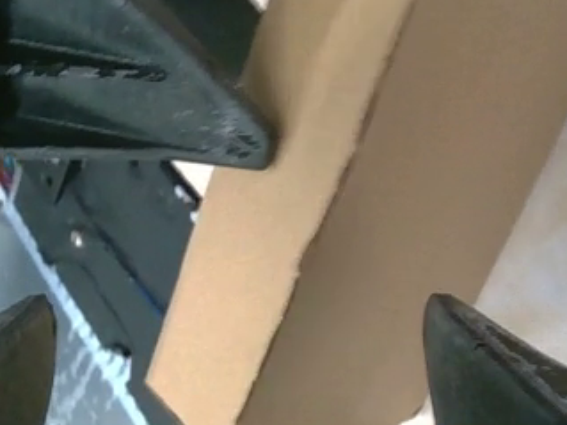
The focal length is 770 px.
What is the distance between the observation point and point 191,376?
21.9cm

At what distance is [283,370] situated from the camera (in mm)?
195

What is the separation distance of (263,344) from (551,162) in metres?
0.115

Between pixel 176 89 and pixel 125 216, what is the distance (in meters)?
0.233

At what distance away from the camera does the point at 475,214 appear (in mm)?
231

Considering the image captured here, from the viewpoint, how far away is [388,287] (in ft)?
0.704

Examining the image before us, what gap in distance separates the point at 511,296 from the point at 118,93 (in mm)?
149

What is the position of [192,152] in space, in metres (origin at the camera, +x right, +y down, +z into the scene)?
(-0.023, -0.016, 0.197)

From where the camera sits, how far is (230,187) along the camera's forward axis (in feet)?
0.678

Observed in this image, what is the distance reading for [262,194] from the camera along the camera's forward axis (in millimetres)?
198

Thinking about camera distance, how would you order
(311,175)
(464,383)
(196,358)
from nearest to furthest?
1. (464,383)
2. (311,175)
3. (196,358)

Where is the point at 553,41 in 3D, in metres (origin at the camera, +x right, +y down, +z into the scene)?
(0.074, -0.047, 0.212)

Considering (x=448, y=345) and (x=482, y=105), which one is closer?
(x=448, y=345)

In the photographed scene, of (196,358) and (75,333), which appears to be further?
(75,333)

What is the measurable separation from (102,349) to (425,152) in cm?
28.9

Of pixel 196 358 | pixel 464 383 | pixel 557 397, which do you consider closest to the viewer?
pixel 557 397

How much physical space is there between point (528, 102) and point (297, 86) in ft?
0.237

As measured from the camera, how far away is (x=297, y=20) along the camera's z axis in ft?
0.619

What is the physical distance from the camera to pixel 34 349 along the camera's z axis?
0.131 meters

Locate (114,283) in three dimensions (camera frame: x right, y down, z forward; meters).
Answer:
(-0.092, 0.039, 0.416)

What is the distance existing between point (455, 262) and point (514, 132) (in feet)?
0.143

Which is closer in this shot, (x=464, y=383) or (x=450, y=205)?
(x=464, y=383)

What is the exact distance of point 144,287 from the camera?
402 millimetres
